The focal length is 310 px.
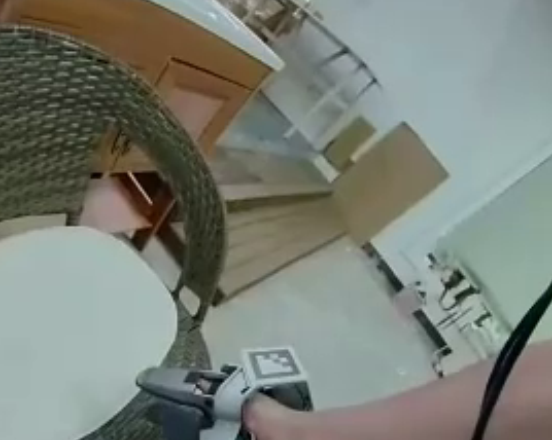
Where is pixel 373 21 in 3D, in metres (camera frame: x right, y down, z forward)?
(0.801, -1.823, 2.621)

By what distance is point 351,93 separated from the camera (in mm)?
2477

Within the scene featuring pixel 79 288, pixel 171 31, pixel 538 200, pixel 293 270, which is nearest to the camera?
pixel 79 288

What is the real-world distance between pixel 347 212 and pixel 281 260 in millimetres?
1418

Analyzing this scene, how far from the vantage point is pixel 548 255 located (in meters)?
2.118

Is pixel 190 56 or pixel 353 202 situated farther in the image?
pixel 353 202

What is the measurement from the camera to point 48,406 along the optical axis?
11.65 inches

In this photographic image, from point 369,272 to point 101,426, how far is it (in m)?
2.415

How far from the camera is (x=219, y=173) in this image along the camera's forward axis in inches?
57.51

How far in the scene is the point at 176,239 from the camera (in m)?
1.148

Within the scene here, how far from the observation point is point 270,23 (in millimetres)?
2786

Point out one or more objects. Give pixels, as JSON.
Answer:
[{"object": "cushion", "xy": [29, 340]}]

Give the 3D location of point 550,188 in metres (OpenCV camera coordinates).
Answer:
(2.282, -0.412, 2.100)

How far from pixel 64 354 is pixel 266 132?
194.1 cm

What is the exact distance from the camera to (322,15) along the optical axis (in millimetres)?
2817

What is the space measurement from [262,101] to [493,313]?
9.118 ft

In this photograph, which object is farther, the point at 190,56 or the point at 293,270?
the point at 293,270

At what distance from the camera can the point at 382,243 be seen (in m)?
2.698
